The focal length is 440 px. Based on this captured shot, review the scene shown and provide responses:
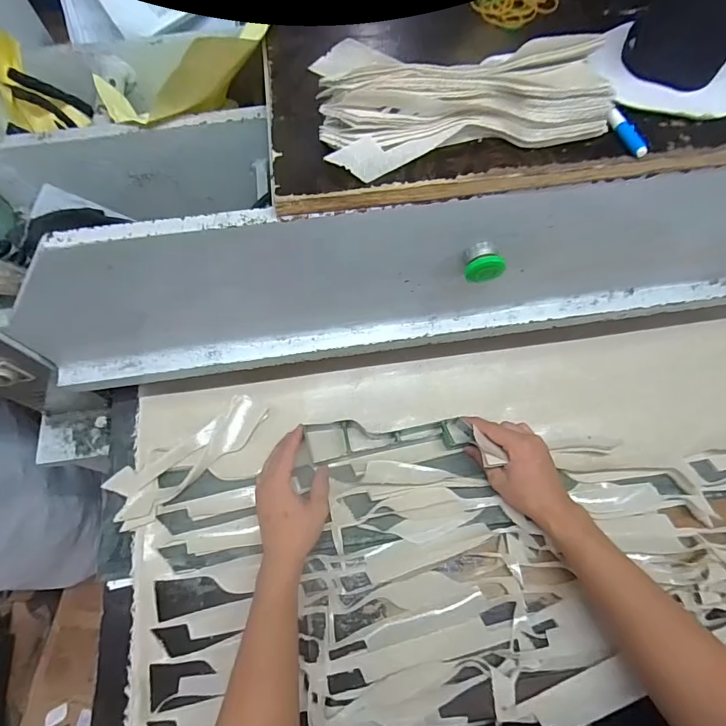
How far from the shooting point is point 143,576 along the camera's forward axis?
0.516 meters

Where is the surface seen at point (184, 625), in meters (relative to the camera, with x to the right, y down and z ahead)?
(-0.210, 0.309, 0.518)

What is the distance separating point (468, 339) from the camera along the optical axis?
547mm

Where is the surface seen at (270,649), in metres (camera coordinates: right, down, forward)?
(-0.085, 0.265, 0.406)

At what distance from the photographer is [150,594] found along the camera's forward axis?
51.6cm

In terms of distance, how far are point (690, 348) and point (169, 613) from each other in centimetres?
76.6

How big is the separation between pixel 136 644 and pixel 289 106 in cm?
59.2

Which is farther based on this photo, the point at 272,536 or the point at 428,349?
the point at 428,349

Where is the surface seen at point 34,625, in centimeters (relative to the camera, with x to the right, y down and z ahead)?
(-105.2, 84.1, 141.1)

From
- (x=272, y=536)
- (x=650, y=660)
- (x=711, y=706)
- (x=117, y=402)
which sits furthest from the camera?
(x=117, y=402)

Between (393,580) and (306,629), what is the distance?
0.111 meters

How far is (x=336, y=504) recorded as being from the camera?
0.537 metres

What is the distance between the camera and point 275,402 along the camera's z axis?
23.42 inches

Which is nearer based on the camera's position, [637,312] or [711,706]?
[711,706]

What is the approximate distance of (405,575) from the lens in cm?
51.0

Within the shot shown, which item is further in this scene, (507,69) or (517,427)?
(517,427)

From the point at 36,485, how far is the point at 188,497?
575 millimetres

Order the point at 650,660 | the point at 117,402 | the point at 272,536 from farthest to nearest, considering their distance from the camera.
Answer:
the point at 117,402, the point at 272,536, the point at 650,660

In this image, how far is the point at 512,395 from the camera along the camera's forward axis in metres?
0.594

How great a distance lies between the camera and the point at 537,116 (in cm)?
33.3

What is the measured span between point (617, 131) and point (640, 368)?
0.368 metres

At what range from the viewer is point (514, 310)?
536 millimetres

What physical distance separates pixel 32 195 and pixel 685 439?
2.700 ft
